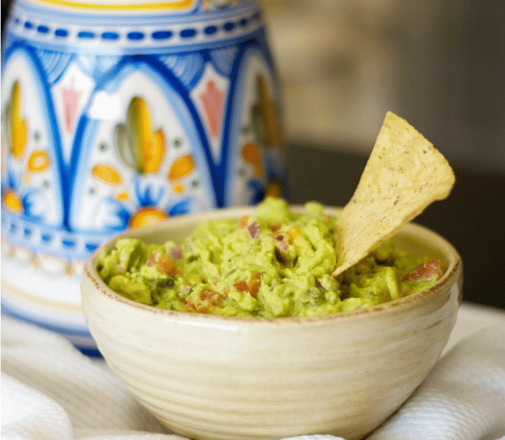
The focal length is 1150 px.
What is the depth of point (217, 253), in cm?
40.1
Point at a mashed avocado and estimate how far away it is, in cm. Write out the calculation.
Location: (262, 267)
Opposite edges: (97, 267), (440, 270)
Apparent size = sqrt((440 - 97)**2 + (270 - 267)**2) = 343 px
Physical size ~ 11.5 cm
Depth = focal length * physical size / apparent size = 1150 * 11.5 / 343 = 38.6 cm
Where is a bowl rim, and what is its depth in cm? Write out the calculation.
Location: (277, 320)
Opposite edges: (83, 274), (458, 277)
Apparent size = sqrt((458 - 83)**2 + (277 - 274)**2) = 375 px
Physical size ~ 12.1 cm
Depth = focal length * physical size / apparent size = 1150 * 12.1 / 375 = 37.1 cm
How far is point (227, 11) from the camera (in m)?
0.468
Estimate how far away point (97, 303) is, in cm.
37.8
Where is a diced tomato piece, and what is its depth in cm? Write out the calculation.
Location: (425, 272)
Opposite edges: (403, 278), (440, 266)
Apparent size = sqrt((440 - 403)**2 + (278 - 266)**2) = 39 px
Physical size ~ 1.3 cm
Depth = focal length * physical size / apparent size = 1150 * 1.3 / 39 = 38.3 cm
